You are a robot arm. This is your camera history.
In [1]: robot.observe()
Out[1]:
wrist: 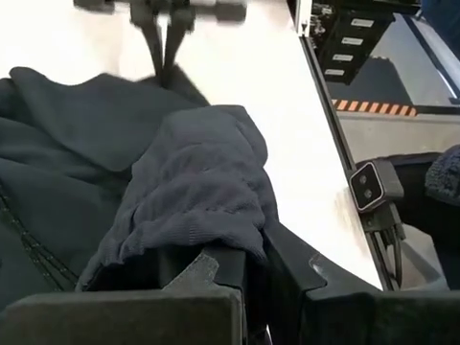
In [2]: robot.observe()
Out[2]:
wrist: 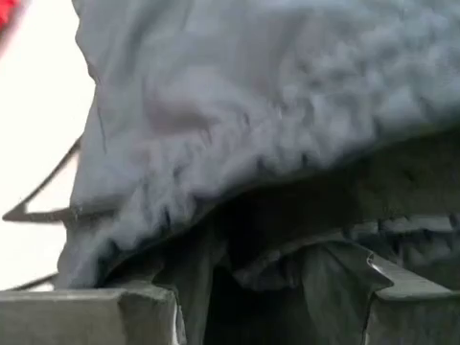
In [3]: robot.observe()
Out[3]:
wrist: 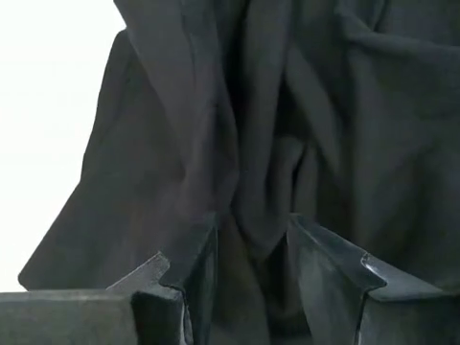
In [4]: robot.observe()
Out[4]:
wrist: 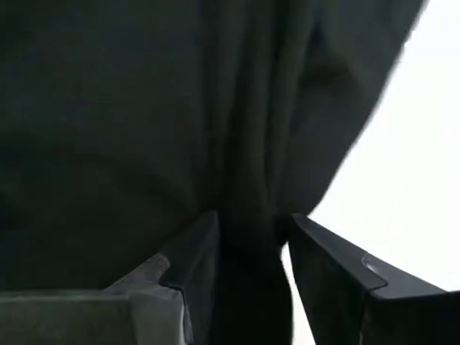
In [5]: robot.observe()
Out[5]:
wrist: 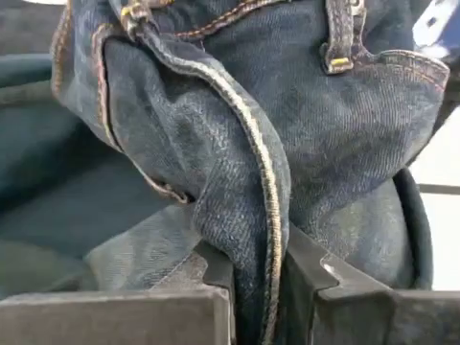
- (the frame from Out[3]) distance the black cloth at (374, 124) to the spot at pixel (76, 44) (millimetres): 198
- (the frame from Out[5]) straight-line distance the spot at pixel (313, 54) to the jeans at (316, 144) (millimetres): 38
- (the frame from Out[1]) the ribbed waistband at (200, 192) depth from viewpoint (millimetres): 100
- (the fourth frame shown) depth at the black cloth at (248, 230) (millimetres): 116
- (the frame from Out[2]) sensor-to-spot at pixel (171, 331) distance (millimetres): 53
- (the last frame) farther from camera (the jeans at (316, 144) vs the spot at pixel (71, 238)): spot at pixel (71, 238)
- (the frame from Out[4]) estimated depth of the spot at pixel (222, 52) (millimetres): 121
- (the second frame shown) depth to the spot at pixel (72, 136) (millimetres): 220
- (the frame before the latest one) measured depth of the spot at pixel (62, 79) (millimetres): 106
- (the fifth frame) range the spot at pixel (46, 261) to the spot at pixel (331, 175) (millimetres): 178
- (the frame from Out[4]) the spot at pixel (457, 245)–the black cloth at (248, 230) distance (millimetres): 85
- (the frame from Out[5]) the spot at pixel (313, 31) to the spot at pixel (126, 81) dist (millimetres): 75
